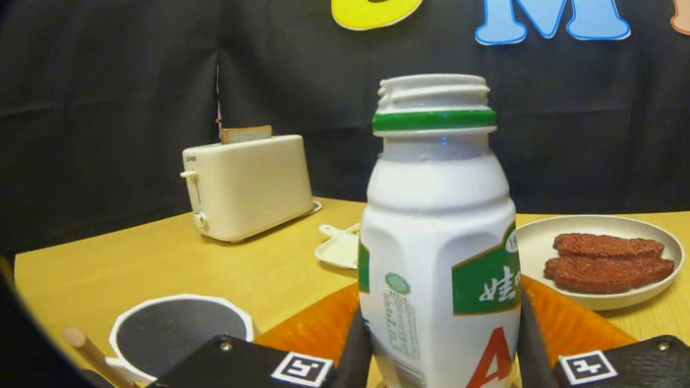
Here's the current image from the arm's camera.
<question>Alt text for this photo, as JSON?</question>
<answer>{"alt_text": "A white bottle in front of a wooden table with a cream toaster, a pan and a plate of reddish-brown food."}</answer>
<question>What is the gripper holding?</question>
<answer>The gripper is holding a white plastic bottle with a green ring around its neck.</answer>
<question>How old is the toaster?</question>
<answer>I can't tell the toaster's age from the photo.</answer>
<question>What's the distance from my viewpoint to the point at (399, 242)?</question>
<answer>~3.5 in</answer>
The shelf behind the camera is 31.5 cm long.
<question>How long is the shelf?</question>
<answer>The shelf is 31.5 cm long.</answer>
